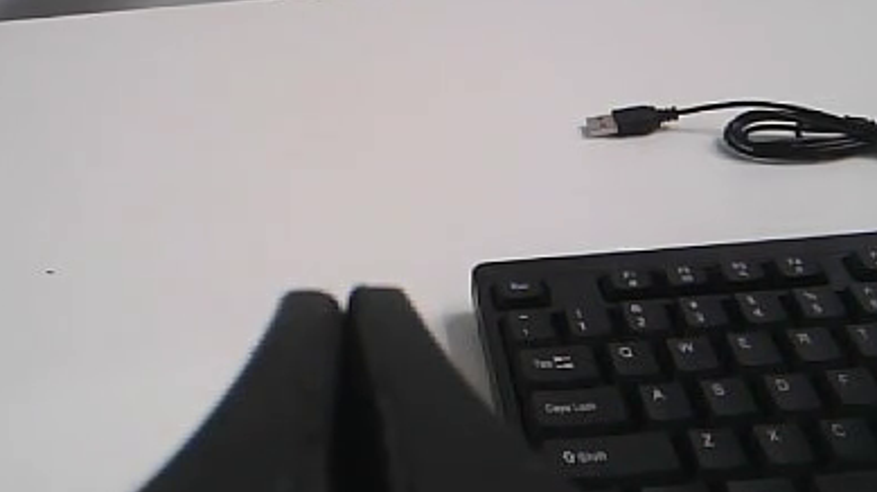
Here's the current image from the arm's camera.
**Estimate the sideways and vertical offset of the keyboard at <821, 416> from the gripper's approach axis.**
0.149 m right, 0.135 m down

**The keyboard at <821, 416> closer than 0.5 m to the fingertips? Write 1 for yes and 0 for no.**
1

